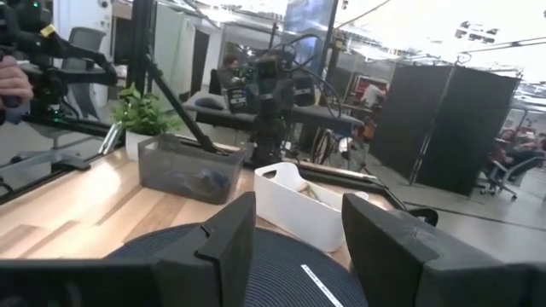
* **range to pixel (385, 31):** 409 centimetres.
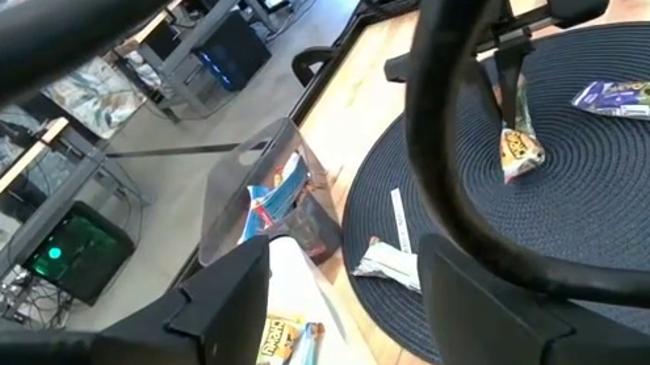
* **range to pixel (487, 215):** 37 centimetres.
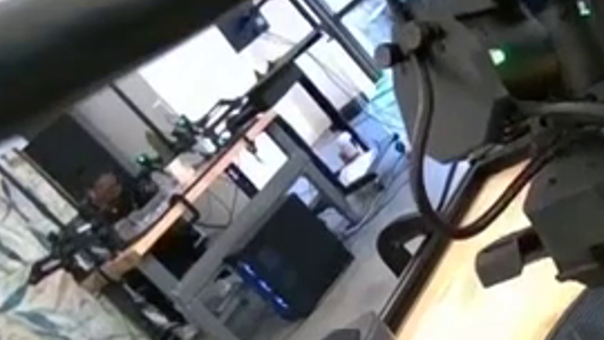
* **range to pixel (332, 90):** 475 centimetres.
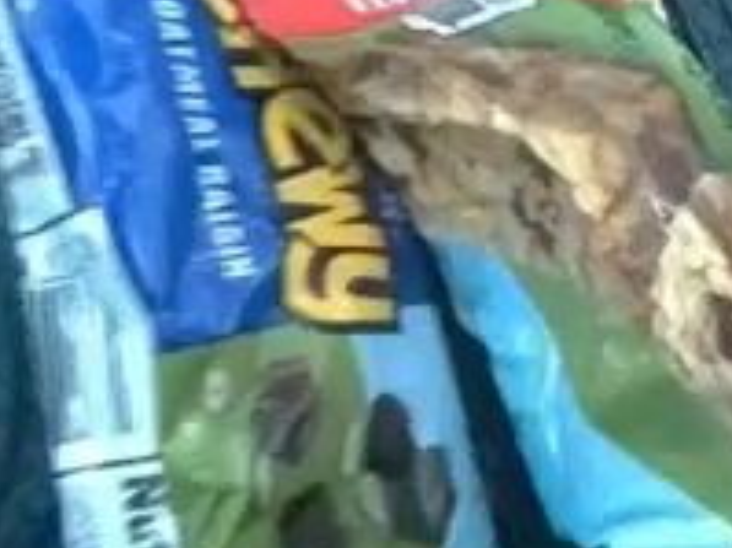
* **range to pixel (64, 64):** 9 centimetres.
